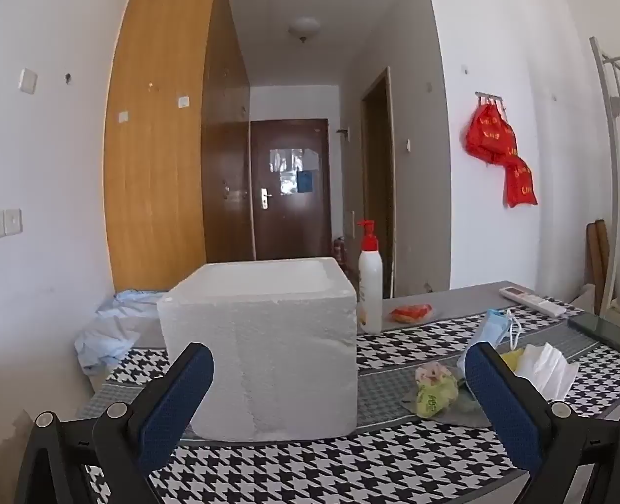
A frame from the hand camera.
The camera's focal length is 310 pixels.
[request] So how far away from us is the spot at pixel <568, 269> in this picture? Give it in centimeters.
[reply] 162.8 cm
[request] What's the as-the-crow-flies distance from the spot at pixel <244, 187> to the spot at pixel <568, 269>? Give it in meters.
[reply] 3.119 m
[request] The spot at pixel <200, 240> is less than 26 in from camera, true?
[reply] No
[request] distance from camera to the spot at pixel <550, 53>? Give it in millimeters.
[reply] 1343 mm
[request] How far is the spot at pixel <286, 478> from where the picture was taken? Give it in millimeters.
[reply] 224 mm
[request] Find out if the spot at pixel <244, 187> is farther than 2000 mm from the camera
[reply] Yes
